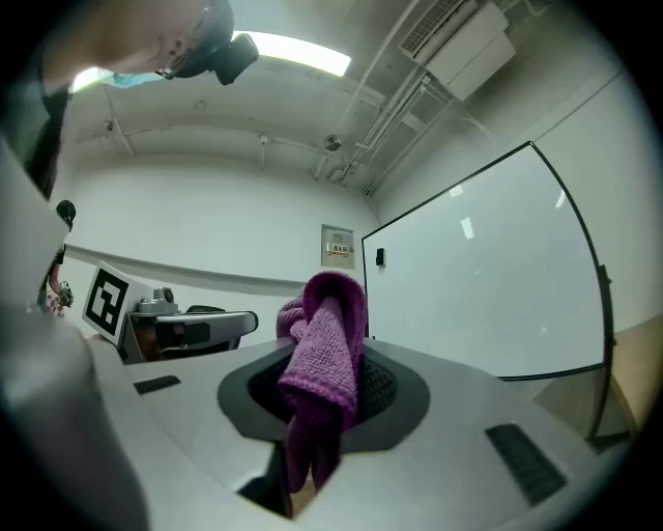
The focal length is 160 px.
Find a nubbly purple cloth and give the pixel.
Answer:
(323,337)

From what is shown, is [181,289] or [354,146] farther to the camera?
[354,146]

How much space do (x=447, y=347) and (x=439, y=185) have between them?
1576mm

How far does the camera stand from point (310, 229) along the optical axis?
186.4cm

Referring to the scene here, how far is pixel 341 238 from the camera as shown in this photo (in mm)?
2022

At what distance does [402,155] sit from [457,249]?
5.935 feet

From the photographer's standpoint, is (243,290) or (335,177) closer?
(243,290)

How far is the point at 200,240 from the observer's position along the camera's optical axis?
1.364m

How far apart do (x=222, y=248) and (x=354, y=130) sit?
214.5 centimetres

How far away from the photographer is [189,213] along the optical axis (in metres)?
1.378

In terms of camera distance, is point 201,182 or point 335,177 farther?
point 335,177

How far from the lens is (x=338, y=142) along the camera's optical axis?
57.86 inches

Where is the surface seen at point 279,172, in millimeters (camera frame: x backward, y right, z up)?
(-1964, -655, 1206)

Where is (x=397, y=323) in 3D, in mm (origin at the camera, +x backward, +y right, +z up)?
(-810, 406, -366)

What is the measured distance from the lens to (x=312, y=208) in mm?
1968

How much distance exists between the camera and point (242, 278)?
1532mm

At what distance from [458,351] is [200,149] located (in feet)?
10.583

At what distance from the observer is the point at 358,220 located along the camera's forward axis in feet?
7.213
